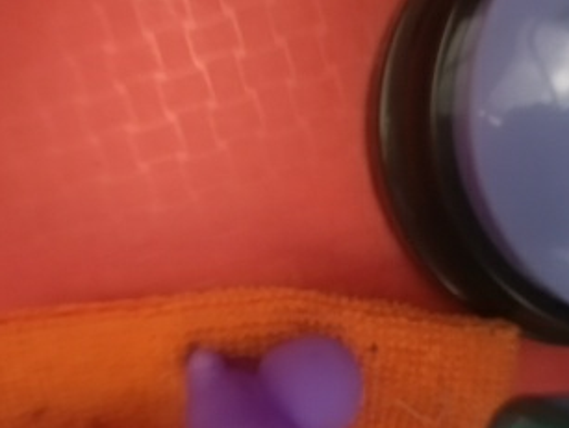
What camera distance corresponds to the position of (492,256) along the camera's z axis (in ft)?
0.326

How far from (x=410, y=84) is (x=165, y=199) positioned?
0.050m

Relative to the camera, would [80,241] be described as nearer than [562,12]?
No

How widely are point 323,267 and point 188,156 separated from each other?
34mm

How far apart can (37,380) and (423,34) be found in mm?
86

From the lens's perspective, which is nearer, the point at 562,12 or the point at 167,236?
the point at 562,12

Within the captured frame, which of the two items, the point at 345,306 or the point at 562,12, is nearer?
the point at 562,12

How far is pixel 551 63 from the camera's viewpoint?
0.088m

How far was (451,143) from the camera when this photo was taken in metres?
0.094

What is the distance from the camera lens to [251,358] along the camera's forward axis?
10.3 cm

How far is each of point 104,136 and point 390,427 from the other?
0.077 metres

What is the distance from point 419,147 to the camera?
0.336 ft

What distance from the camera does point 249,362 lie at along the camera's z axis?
0.102 m

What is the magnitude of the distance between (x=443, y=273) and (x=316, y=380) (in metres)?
0.033

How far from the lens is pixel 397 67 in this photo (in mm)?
109

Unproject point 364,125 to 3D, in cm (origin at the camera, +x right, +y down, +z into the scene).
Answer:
(1.5, -1.7, 12.0)

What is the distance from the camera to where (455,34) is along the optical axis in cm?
9.5

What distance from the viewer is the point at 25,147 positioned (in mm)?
119

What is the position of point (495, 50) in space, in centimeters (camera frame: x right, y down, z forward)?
(3.0, -2.3, 8.9)

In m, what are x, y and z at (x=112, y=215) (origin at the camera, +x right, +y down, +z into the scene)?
(-0.034, 0.000, 0.120)
